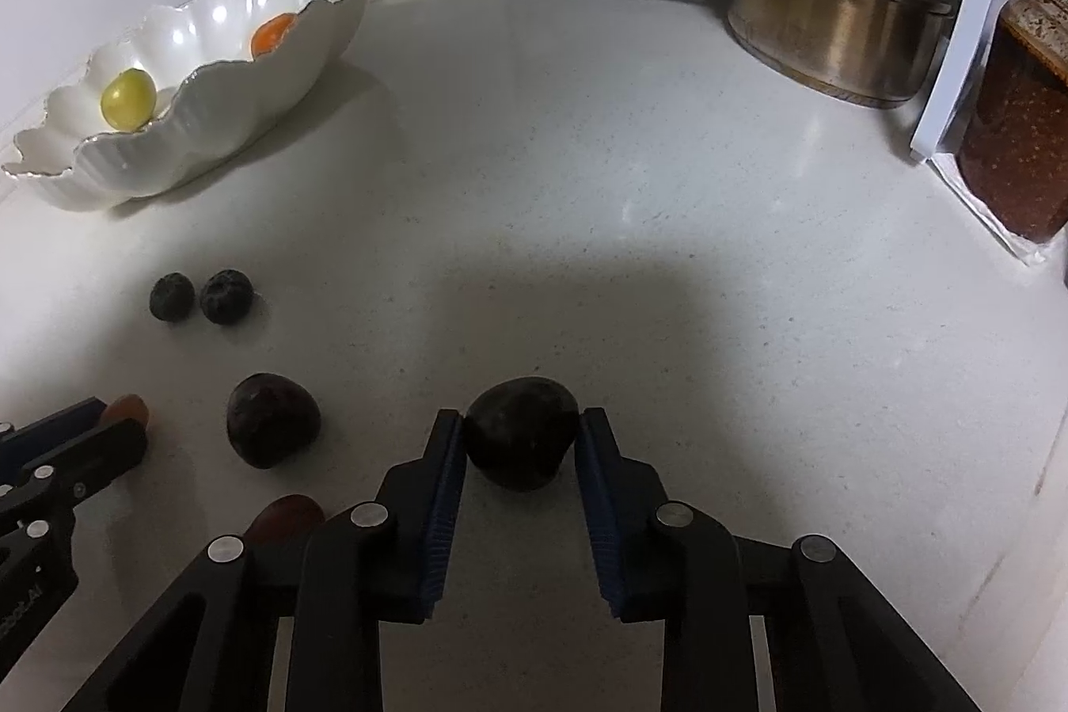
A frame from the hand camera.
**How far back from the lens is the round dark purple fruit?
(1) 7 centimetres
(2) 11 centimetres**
(2)

